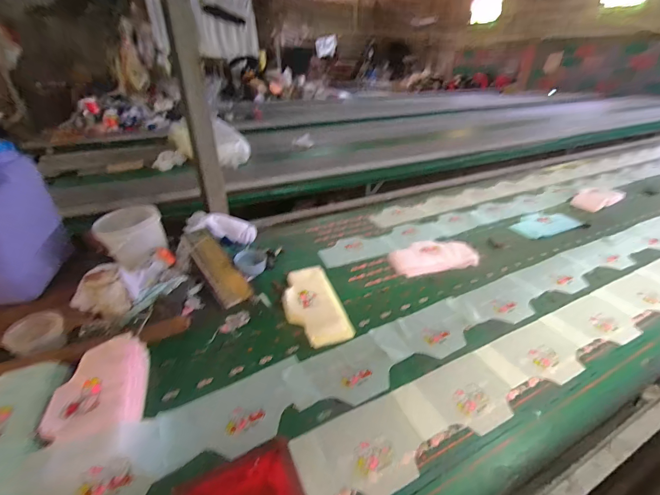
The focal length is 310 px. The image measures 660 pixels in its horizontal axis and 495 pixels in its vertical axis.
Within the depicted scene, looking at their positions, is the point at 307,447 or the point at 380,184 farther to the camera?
the point at 380,184

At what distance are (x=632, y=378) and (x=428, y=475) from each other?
1.948 ft

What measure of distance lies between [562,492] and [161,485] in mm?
756

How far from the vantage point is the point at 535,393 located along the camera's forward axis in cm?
73.7

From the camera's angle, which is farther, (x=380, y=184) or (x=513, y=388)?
(x=380, y=184)

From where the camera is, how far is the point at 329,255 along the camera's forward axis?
1.28 m

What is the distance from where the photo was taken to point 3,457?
0.56m

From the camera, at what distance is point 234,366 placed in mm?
814

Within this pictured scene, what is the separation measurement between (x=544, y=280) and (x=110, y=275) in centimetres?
144.7

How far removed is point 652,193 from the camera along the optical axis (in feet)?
6.04

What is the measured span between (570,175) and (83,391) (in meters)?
2.71

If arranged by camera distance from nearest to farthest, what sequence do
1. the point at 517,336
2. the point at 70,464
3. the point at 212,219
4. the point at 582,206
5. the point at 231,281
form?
the point at 70,464 → the point at 517,336 → the point at 231,281 → the point at 212,219 → the point at 582,206

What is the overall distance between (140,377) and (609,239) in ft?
5.92

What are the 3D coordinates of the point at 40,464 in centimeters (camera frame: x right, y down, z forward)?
(-51.7, 38.7, 55.3)

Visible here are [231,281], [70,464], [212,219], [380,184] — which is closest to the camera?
[70,464]

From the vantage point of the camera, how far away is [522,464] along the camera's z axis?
0.61 m

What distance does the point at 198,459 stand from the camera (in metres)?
0.63

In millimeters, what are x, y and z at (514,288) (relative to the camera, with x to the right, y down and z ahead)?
(641, 143, 1076)

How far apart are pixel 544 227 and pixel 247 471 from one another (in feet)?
5.04

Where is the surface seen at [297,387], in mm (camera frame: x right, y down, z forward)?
(-81, 345, 760)

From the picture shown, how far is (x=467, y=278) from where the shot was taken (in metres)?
1.12

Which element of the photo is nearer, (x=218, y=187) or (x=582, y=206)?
(x=218, y=187)

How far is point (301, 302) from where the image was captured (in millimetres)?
971
